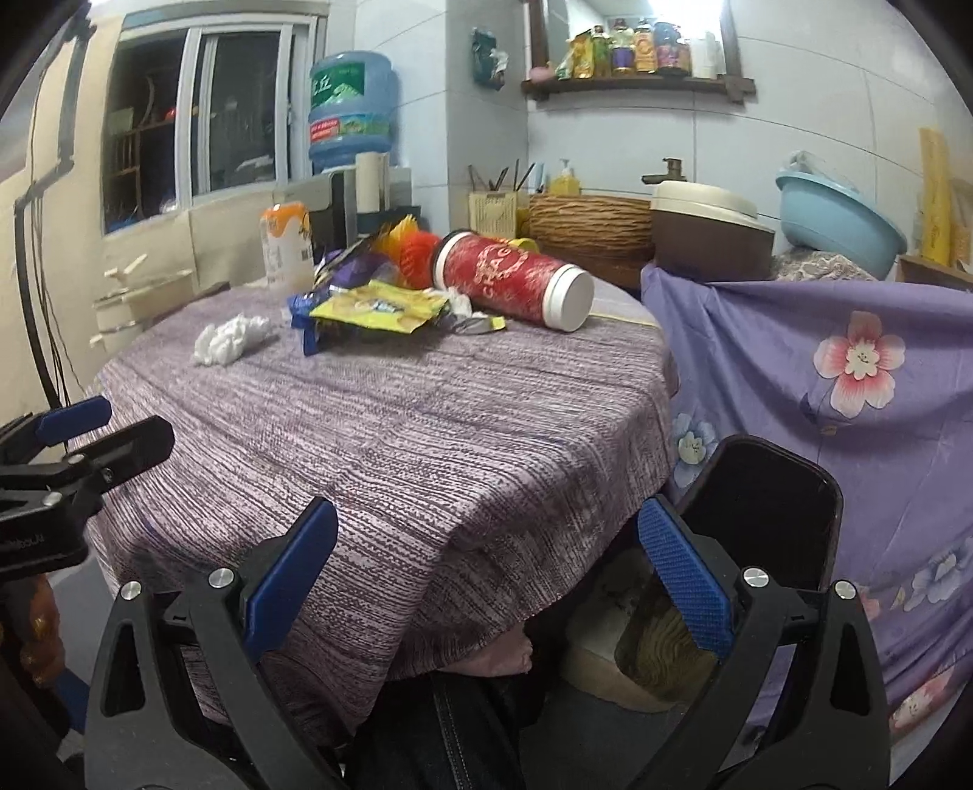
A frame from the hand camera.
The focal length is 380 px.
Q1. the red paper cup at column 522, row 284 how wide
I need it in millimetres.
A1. Maybe 68 millimetres.

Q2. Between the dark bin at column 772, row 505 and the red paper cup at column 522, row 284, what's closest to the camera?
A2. The nearer one is the red paper cup.

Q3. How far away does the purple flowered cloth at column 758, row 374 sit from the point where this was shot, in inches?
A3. Close to 19.7 inches.

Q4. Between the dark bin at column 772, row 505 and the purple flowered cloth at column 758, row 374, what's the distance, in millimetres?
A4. Roughly 215 millimetres.

